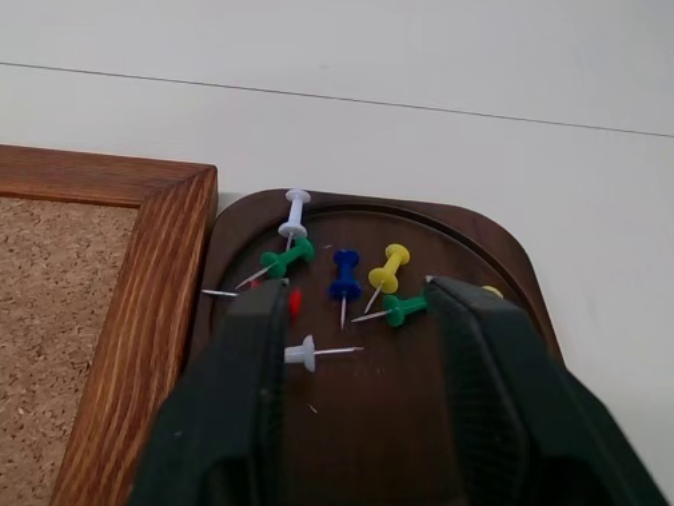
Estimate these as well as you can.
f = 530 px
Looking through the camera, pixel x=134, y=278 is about 13 centimeters away.
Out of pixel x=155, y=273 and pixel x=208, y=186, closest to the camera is pixel x=155, y=273.
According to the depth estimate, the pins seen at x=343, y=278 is 15 centimeters from the camera.
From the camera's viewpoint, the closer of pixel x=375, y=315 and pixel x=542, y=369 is pixel x=542, y=369.
